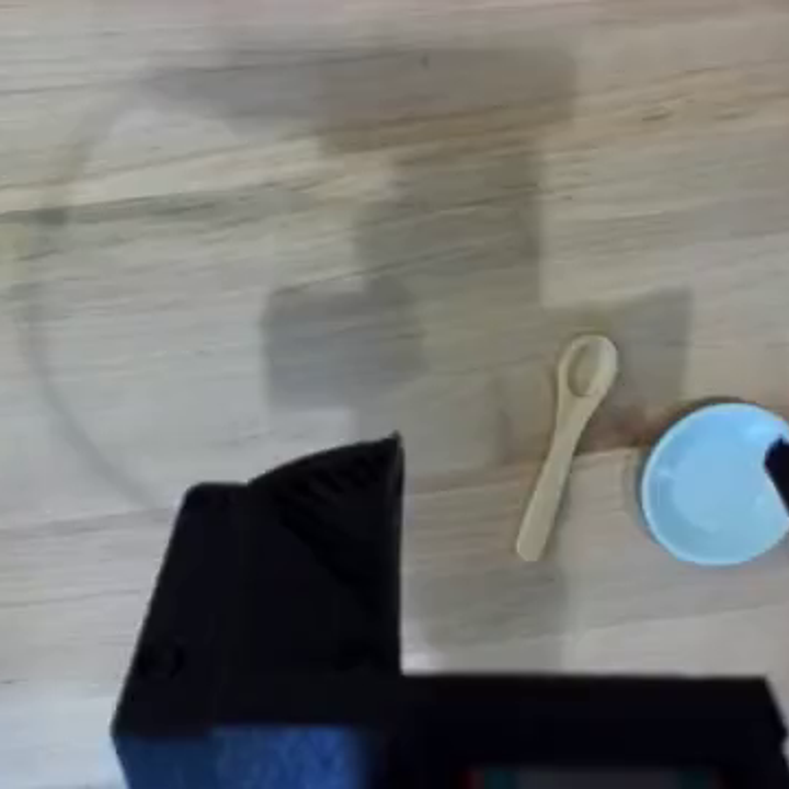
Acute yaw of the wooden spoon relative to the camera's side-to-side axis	71°
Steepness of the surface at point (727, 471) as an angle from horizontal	3°
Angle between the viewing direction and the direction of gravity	13°
